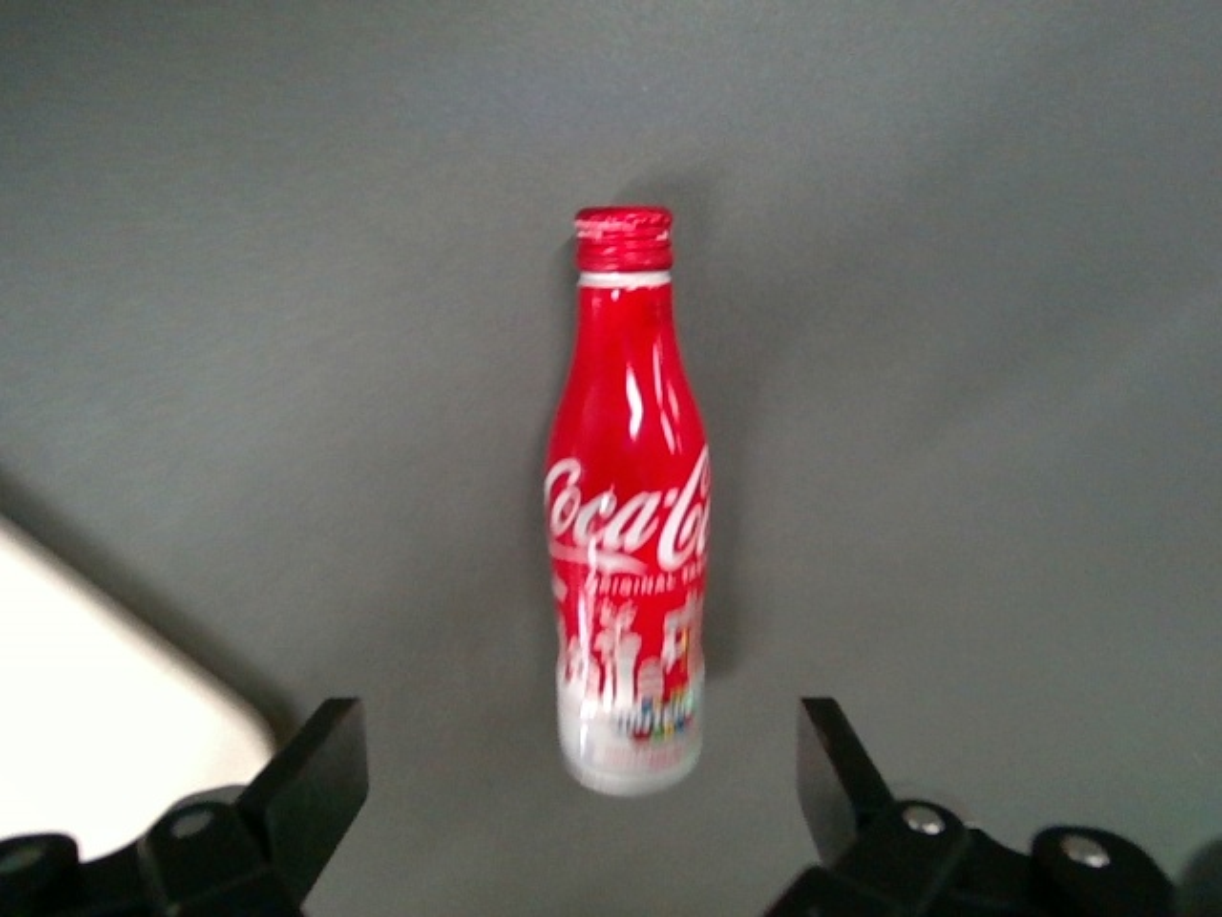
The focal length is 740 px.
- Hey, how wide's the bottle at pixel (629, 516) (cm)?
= 5
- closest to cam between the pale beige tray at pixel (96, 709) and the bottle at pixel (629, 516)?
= bottle
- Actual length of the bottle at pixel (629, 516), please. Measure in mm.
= 191
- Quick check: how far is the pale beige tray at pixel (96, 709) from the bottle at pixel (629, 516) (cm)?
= 22
